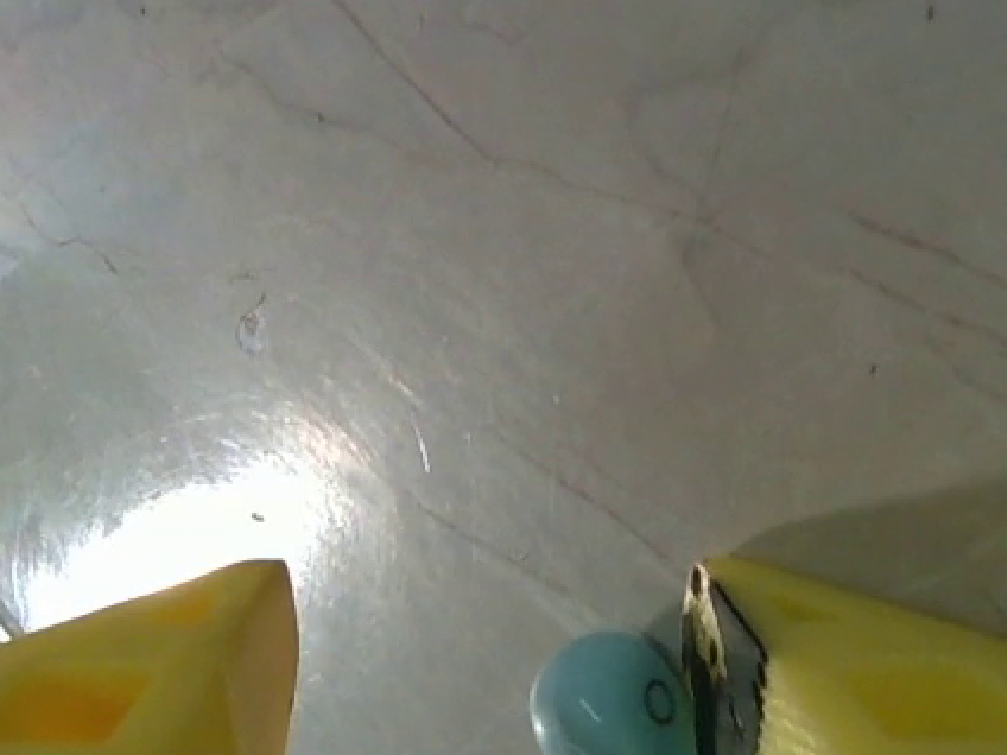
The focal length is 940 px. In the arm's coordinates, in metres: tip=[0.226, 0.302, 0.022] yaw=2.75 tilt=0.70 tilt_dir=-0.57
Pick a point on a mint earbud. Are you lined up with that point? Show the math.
Mint earbud: at (606, 734)
Going straight down, the gripper lands at: (569, 544)
Gap right in the image ~ 0.013 m
Gap up in the image ~ -0.010 m
Image right, in the arm's axes = (cos(yaw), sin(yaw)) = (cos(2.75), sin(2.75)) = (-0.924, 0.382)
Image up, in the arm's axes = (-sin(yaw), cos(yaw)) = (-0.382, -0.924)
Move = gap right * image right + gap up * image up = 0.013 * (-0.924, 0.382) + (-0.010) * (-0.382, -0.924) = (-0.008, 0.014) m
Goal = tip + move = (0.226, 0.302) + (-0.008, 0.014) = (0.218, 0.316) m
Distance to move = sqrt((-0.008)**2 + 0.014**2) = 0.016 m
Lined up (within 0.02 m)? 0.016 < 0.02, so yes
